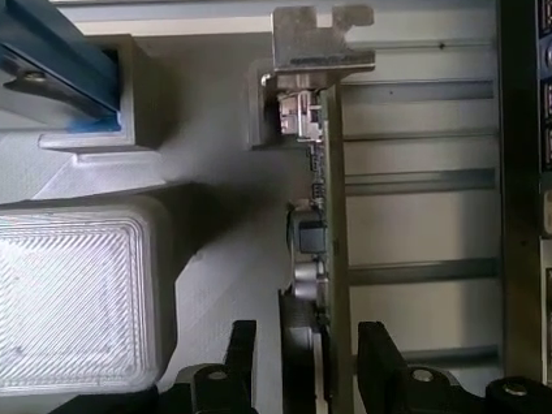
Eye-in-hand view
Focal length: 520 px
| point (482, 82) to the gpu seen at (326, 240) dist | 5 inches |
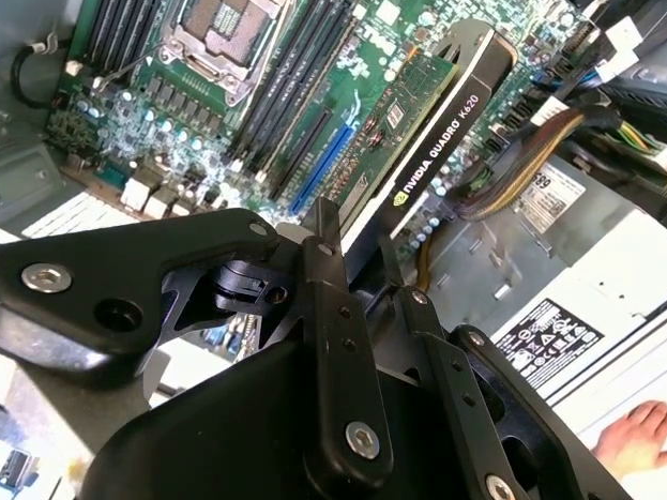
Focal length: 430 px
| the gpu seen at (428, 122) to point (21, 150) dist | 11 inches |
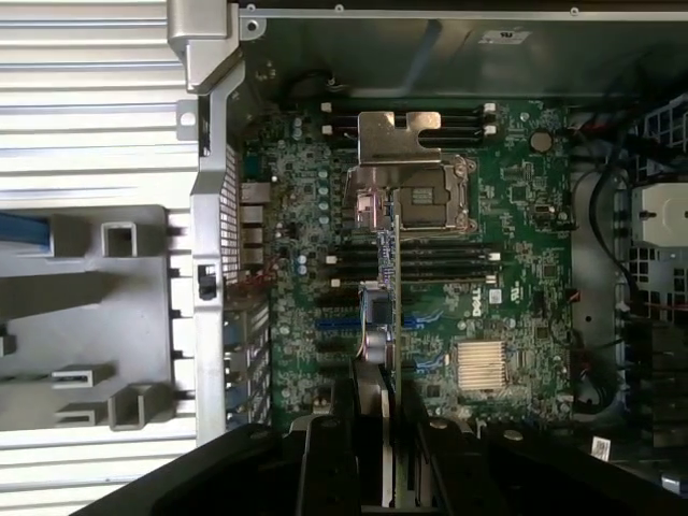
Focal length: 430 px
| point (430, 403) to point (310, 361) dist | 5 inches |
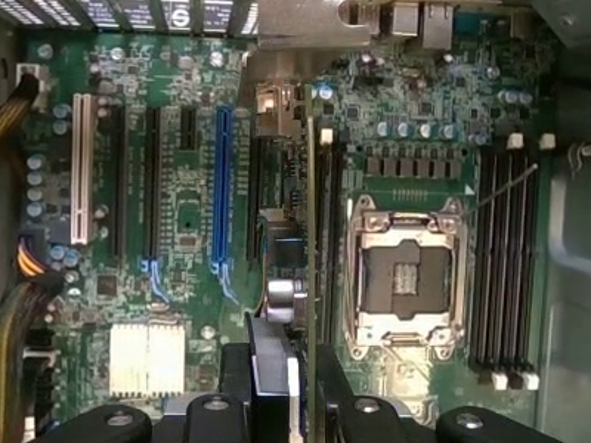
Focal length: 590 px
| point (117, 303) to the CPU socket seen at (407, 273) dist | 7 inches |
